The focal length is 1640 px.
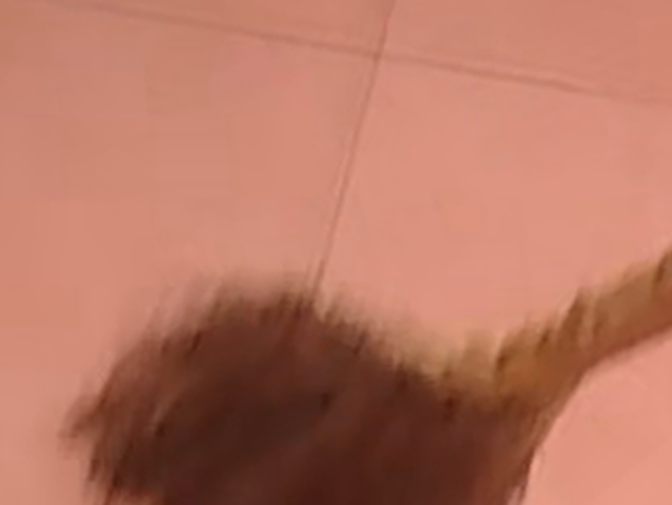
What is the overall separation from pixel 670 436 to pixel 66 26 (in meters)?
0.60

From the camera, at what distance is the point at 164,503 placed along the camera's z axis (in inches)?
45.79

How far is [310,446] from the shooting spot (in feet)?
3.58

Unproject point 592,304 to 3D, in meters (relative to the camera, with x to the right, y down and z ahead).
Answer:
(0.140, 0.028, 0.889)

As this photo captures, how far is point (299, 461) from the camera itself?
109.9 cm

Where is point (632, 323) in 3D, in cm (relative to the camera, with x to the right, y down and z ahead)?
(16.0, 3.8, 87.4)

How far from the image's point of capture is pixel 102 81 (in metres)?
1.39

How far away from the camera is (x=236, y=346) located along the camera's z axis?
110.3 centimetres

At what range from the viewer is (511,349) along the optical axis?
3.081 feet

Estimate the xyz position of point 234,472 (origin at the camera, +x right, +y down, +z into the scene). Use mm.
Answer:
(-69, 150, 1125)

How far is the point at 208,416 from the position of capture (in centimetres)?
112.8

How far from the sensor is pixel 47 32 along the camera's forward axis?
53.91 inches

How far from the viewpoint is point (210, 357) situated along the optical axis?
112.0cm

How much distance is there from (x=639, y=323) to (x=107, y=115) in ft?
2.12
